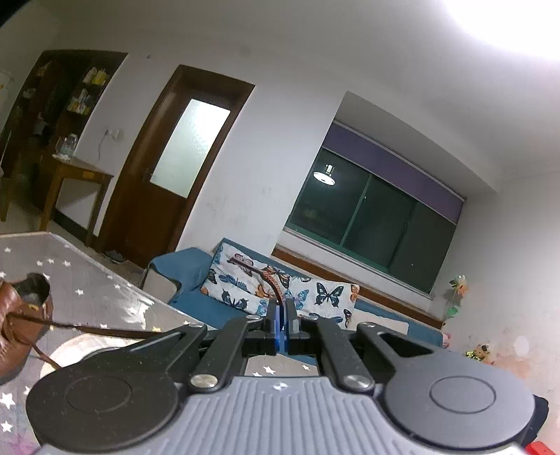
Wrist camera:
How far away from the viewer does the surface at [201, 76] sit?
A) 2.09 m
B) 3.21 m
A)
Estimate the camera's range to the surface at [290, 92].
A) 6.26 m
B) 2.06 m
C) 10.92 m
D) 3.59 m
B)
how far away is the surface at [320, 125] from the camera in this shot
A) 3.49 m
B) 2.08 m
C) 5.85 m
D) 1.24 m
B)
